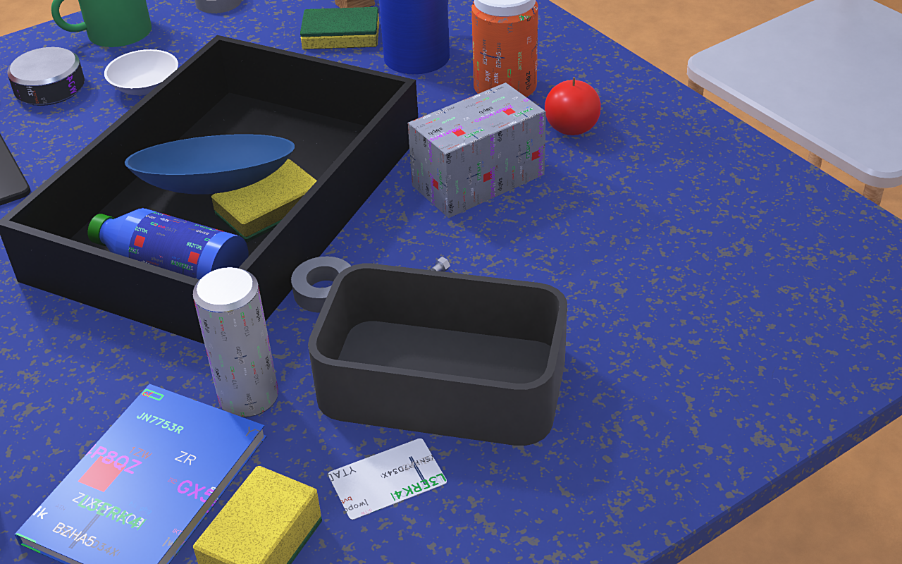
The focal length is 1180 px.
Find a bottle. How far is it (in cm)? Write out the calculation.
Position in the image: (168, 242)
Opposite edges: (160, 267), (175, 217)
Size in pixels = √((175 − 160)² + (267 − 217)²) = 52 px
Actual size ≈ 5.2 cm
Depth = focal length × actual size / size in pixels = 1180 × 5.2 / 52 = 118.0 cm
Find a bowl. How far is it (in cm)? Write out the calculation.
Position in the image: (140, 70)
Opposite edges: (116, 88), (160, 51)
Size in pixels = √((160 − 116)² + (88 − 51)²) = 57 px
Actual size ≈ 7.3 cm
Depth = focal length × actual size / size in pixels = 1180 × 7.3 / 57 = 151.1 cm
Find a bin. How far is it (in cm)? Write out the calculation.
Position in the image: (440, 342)
Opposite edges: (310, 334), (563, 369)
Size in pixels = √((563 − 310)² + (369 − 334)²) = 255 px
Actual size ≈ 21.7 cm
Depth = focal length × actual size / size in pixels = 1180 × 21.7 / 255 = 100.4 cm
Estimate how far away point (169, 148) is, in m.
1.273
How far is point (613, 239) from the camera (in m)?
1.195
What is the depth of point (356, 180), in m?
1.222
